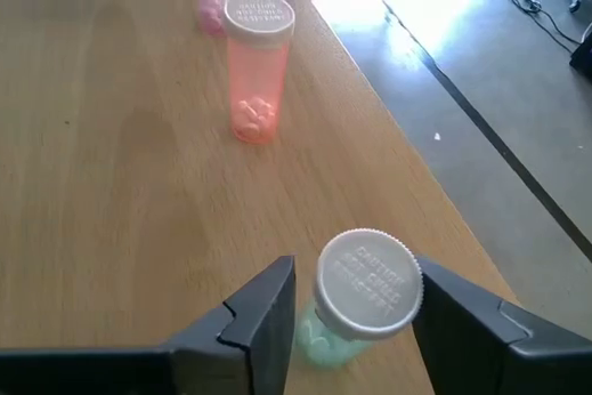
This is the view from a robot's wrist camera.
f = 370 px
[request] To guard the pale green bottle at (356, 299) against a sideways collision with the red-orange bottle at (257, 70), on which side of the pale green bottle at (356, 299) should a bumper go, left or right?
[A] right [B] left
[reply] B
[request] Suppose the red-orange bottle at (257, 70) stays put and the pale green bottle at (356, 299) gets nudged toward it. Seen from the camera, does the pale green bottle at (356, 299) slide left or right?
[A] right [B] left
[reply] B
[request] Were the two exactly the same model, which would appear tinier in this gripper's view, the red-orange bottle at (257, 70) or the pale green bottle at (356, 299)?
[A] the red-orange bottle [B] the pale green bottle
[reply] A
[request] Suppose a radar at the camera lens pinged once. Would the echo off the red-orange bottle at (257, 70) arrive before the echo off the pale green bottle at (356, 299)?
[A] yes [B] no
[reply] B
